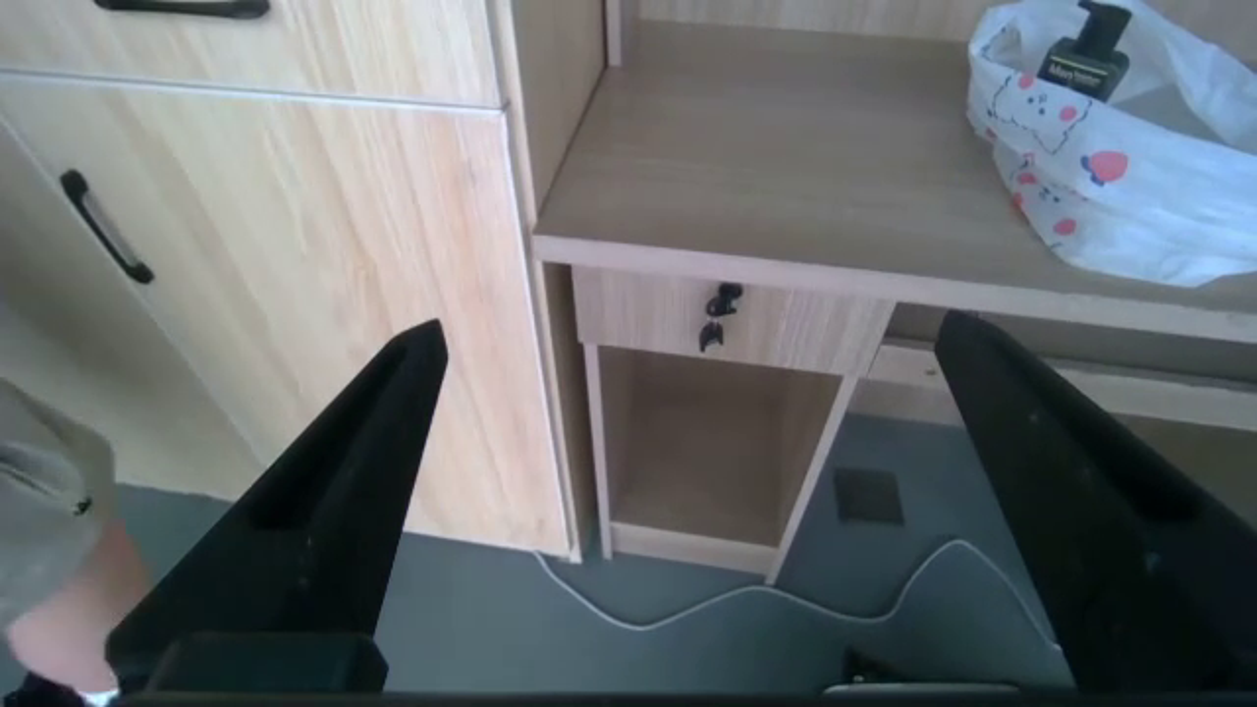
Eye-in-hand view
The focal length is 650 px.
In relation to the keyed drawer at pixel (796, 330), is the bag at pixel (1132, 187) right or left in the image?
Right
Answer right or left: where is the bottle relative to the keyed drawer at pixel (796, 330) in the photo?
Right
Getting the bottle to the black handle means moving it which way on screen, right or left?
Left
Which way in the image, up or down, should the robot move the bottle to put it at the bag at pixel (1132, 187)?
Down
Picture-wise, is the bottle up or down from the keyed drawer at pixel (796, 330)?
Up
